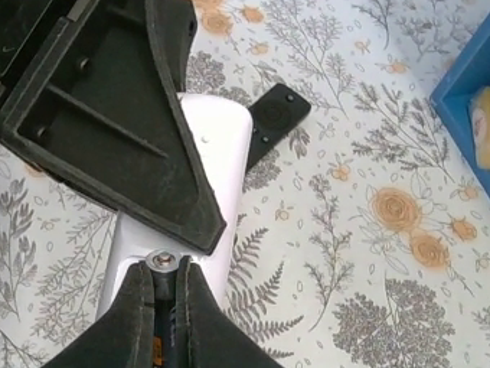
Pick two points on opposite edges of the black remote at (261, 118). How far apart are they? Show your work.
Actual size ≈ 3.8 cm
Edge pixels: (250, 106), (280, 139)
Size in the image = √((280 − 250)² + (139 − 106)²) = 45 px
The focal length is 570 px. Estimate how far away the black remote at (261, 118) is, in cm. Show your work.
Depth = focal length × actual size ÷ size in the image = 570 × 3.8 ÷ 45 = 48.1 cm
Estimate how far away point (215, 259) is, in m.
0.200
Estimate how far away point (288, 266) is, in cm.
41.9
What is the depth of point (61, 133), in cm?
20.6
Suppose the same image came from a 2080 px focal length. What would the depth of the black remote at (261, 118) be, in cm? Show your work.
Depth = focal length × actual size ÷ size in the image = 2080 × 3.8 ÷ 45 = 175.6 cm
